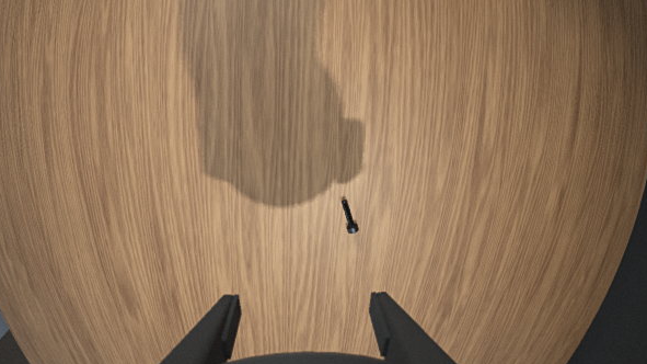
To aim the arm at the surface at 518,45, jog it 185 millimetres right and 152 millimetres up.
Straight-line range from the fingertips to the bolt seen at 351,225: 112 millimetres.
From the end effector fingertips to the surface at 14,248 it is 400 millimetres.
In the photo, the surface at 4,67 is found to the left of the gripper.
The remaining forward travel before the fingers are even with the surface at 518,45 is 110 millimetres.
